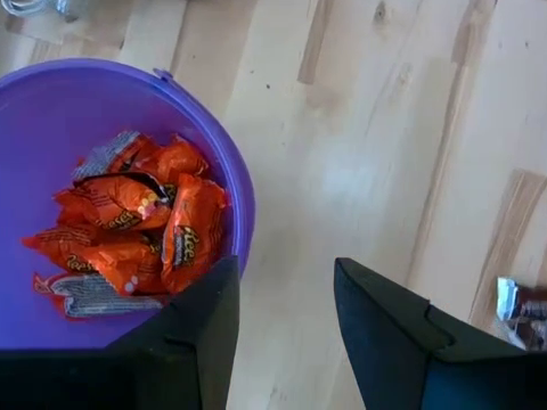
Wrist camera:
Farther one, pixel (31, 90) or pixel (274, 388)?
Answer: pixel (274, 388)
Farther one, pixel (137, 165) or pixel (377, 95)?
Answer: pixel (377, 95)
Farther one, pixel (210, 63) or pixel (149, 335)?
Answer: pixel (210, 63)
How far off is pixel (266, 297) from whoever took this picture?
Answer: about 27.8 centimetres
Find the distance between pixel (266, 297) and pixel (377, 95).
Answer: about 17.4 centimetres
